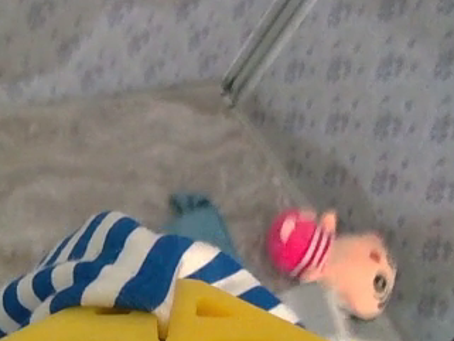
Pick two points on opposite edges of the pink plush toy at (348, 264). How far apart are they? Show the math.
Physical size ≈ 17.0 cm
Endpoints: (275, 220), (391, 290)
Apparent size = √((391 - 275)² + (290 - 220)²) = 135 px
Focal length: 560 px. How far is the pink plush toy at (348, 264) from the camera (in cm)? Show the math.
Distance from the camera = focal length × physical size / apparent size = 560 × 17.0 / 135 = 70.5 cm
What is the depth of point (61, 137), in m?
0.777
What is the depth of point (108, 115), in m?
0.841
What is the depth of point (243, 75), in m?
1.011
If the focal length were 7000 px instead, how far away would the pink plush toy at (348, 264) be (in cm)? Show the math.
Distance from the camera = focal length × physical size / apparent size = 7000 × 17.0 / 135 = 881.5 cm
